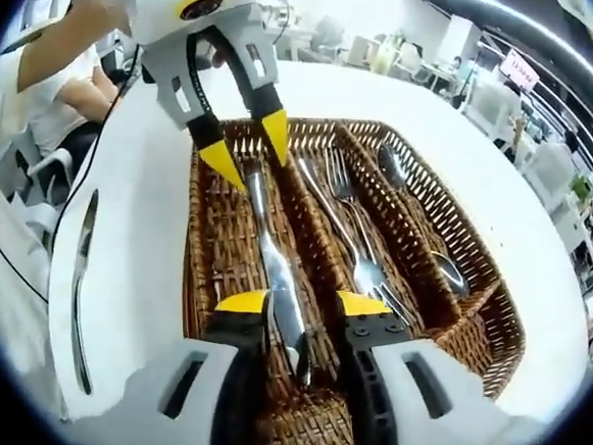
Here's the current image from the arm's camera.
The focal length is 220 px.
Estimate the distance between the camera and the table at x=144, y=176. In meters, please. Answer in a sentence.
The table at x=144, y=176 has a depth from the camera of 0.206 meters.
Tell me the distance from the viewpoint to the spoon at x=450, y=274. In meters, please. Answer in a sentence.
The distance from the camera to the spoon at x=450, y=274 is 0.165 meters.
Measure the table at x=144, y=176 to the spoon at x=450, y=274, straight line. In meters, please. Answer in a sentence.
The segment joining the table at x=144, y=176 and the spoon at x=450, y=274 has a length of 0.346 meters.
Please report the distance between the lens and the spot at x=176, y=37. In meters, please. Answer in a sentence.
The spot at x=176, y=37 appears at a camera distance of 0.078 meters.
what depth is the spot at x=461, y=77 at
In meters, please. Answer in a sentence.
The range from the camera to the spot at x=461, y=77 is 1.960 meters.
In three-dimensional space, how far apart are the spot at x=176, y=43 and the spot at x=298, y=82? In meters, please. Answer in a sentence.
The estimated distance from the spot at x=298, y=82 to the spot at x=176, y=43 is 0.417 meters.
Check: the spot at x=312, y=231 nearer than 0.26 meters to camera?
Yes
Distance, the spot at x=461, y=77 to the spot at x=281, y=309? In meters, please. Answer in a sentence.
The spot at x=461, y=77 and the spot at x=281, y=309 sit about 3.802 meters from each other.
